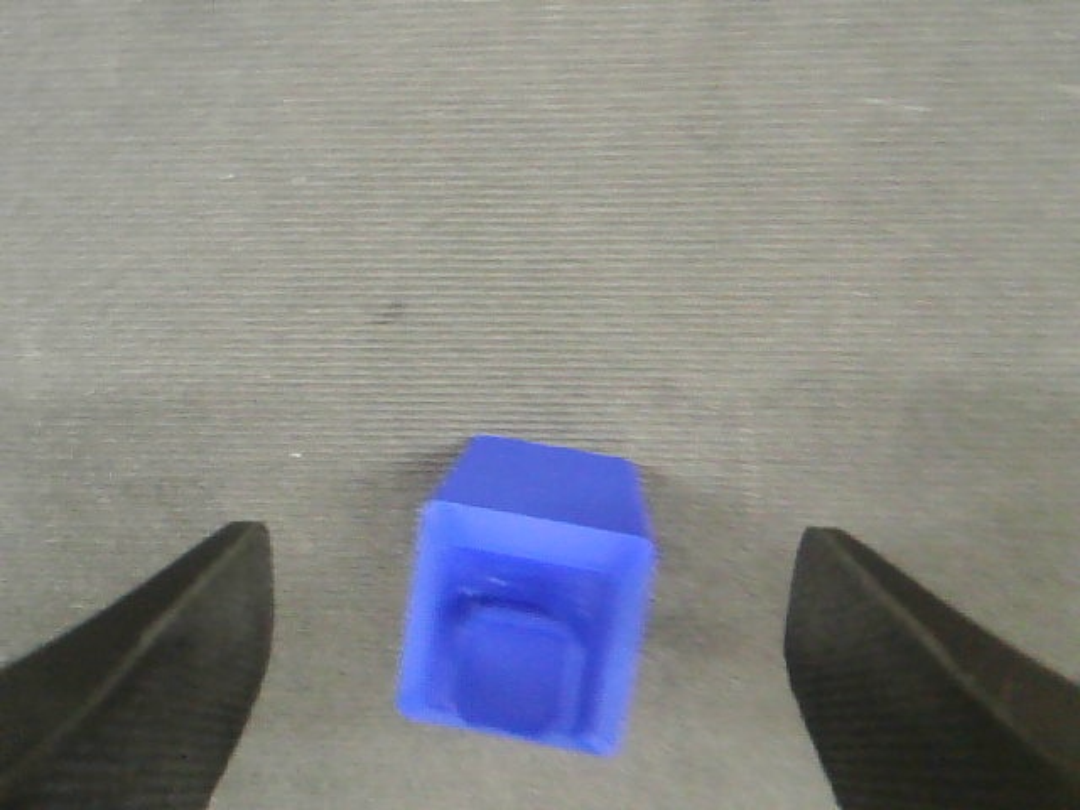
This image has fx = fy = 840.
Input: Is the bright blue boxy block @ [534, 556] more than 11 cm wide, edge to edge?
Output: nope
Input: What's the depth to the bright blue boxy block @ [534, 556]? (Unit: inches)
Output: 6.2 in
